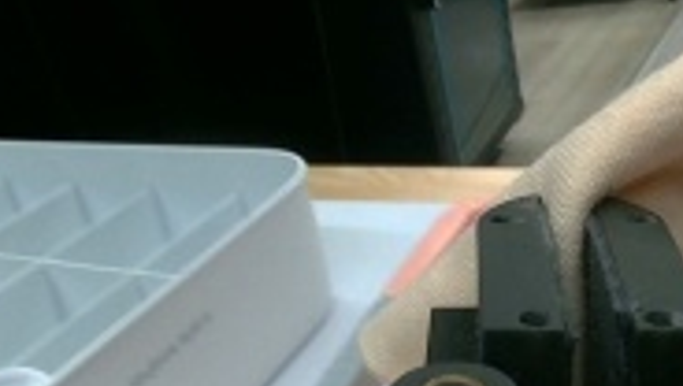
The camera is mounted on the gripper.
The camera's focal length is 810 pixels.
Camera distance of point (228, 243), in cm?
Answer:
roughly 33.7 cm
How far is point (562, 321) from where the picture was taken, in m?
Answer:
roughly 0.075 m
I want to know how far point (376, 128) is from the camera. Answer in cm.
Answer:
roughly 160.6 cm
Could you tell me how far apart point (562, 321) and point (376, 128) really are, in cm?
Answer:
roughly 153.8 cm
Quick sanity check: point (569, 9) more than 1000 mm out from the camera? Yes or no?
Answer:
yes
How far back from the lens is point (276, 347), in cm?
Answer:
roughly 37.1 cm
